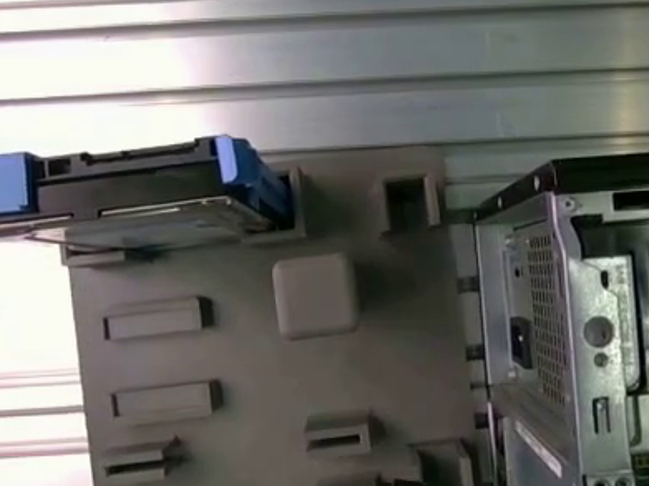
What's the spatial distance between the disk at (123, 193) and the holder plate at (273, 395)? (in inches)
7
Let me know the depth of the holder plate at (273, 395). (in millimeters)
374
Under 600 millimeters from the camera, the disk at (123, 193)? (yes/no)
yes
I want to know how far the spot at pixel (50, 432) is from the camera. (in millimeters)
390
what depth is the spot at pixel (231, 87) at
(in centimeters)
39
